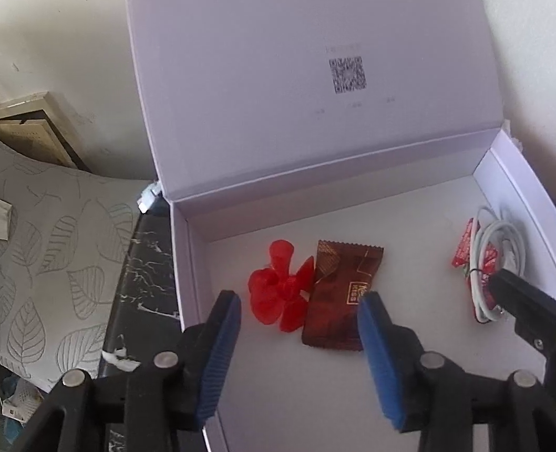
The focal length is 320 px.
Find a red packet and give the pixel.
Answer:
(464,249)

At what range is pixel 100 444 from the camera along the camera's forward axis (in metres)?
0.058

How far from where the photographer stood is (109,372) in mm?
185

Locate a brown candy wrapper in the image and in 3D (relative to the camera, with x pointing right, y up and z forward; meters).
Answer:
[343,299], at (0.037, -0.042, 0.180)

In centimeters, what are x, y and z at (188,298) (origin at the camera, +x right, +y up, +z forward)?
(-4.5, -3.6, 15.5)

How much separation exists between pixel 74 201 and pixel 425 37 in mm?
694

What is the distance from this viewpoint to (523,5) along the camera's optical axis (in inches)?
5.03

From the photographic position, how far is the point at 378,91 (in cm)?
16.0

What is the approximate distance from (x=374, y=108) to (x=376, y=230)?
0.083m

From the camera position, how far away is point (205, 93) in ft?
0.507

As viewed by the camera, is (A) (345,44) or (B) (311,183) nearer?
(A) (345,44)

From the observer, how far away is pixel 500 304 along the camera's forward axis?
10.7 cm

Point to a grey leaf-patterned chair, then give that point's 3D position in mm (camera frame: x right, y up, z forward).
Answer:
(22,241), at (-547, -41, 530)

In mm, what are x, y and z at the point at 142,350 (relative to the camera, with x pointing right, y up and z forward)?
(-91, -83, 191)

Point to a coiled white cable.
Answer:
(503, 252)

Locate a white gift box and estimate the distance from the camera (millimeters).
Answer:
[191,241], 184 millimeters

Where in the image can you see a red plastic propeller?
[277, 291]

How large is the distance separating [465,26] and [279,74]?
12.7cm

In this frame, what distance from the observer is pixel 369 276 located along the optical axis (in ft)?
0.607

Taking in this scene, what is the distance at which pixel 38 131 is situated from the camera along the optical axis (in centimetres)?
58.2

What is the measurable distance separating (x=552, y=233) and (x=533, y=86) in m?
0.105

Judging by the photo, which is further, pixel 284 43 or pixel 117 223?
pixel 117 223

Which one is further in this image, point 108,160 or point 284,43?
point 108,160
